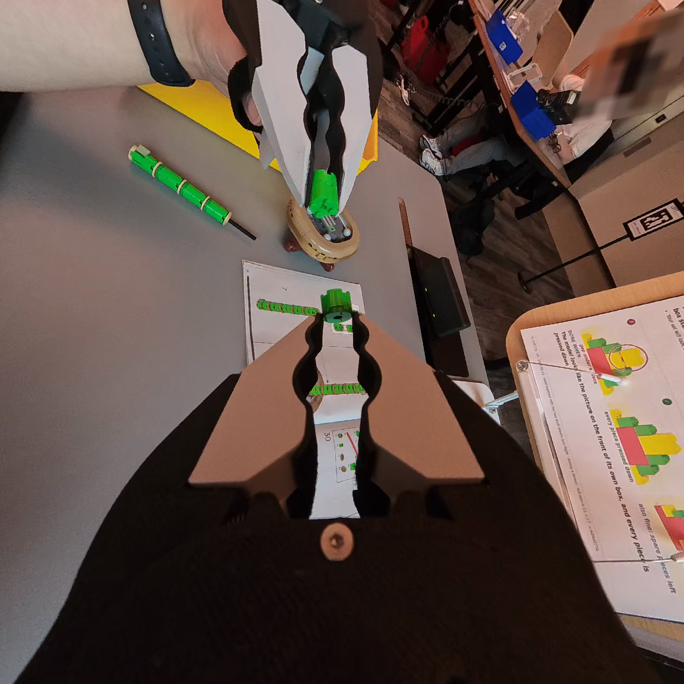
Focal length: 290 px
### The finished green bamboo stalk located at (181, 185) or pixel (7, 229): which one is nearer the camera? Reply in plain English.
It looks like pixel (7, 229) is nearer.

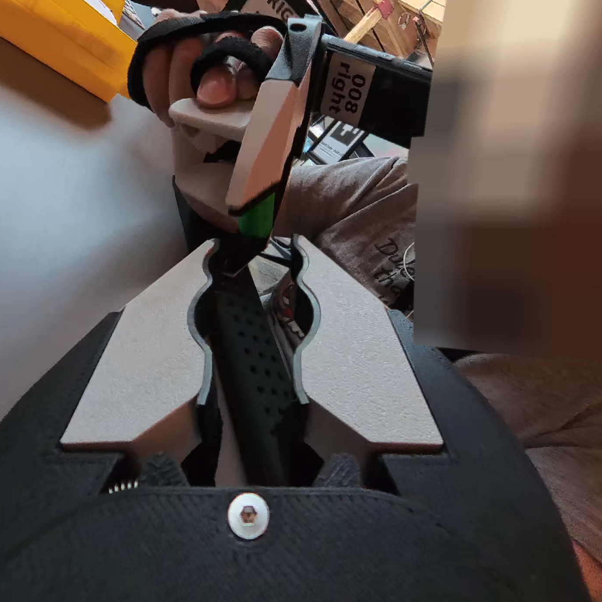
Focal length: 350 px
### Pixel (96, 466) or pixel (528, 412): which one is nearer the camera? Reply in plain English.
It looks like pixel (96, 466) is nearer.

